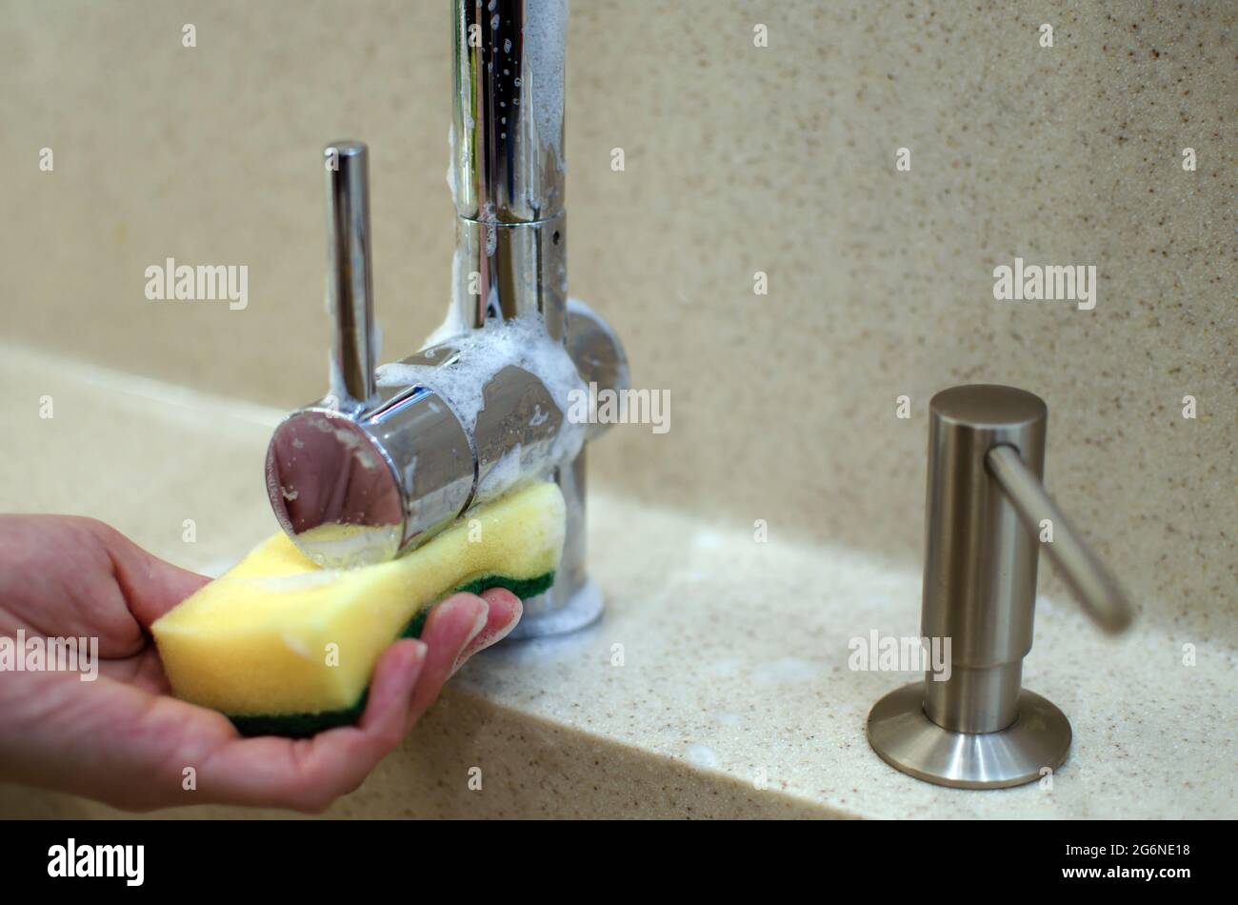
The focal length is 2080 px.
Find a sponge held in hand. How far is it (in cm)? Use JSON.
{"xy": [341, 616], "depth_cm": 47.4}
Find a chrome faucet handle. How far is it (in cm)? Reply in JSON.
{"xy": [359, 424], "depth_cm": 47.1}
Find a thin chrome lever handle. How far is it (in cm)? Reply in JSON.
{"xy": [349, 272], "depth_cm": 45.9}
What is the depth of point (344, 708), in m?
0.478
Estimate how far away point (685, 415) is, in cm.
63.3
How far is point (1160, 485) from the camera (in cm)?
55.6
